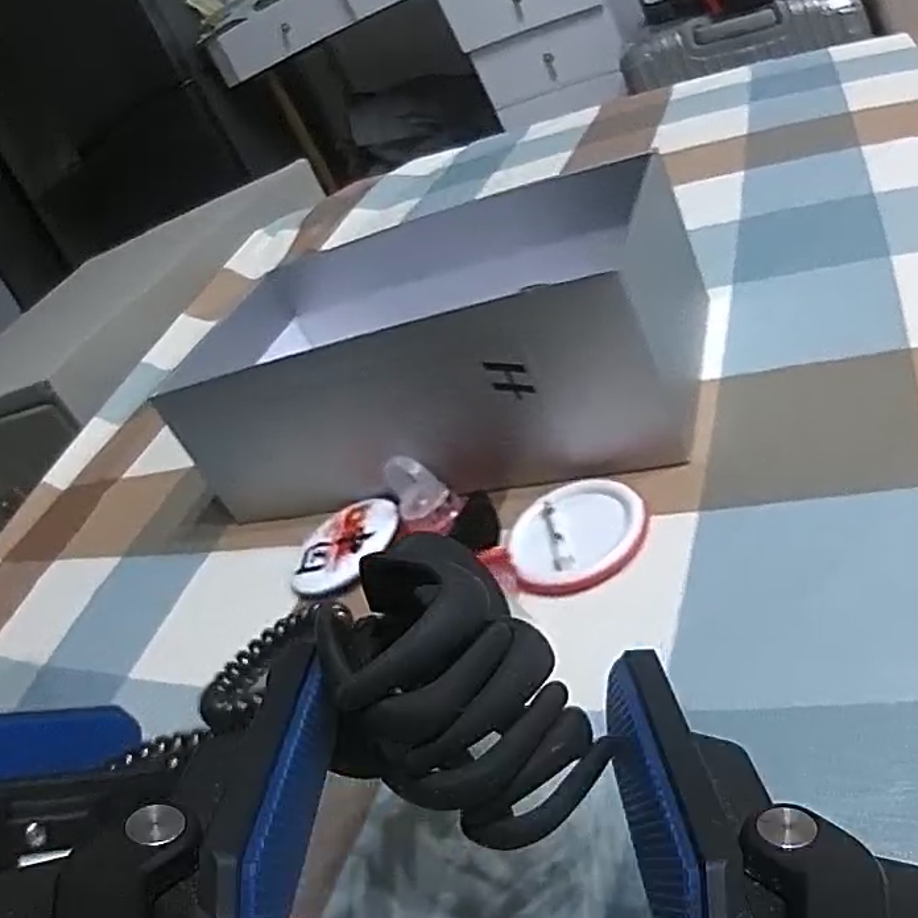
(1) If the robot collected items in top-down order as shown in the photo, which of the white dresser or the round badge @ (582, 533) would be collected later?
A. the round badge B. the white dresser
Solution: A.
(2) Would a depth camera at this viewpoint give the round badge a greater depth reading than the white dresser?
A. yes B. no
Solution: B.
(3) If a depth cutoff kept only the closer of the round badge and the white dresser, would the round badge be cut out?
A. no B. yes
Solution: A.
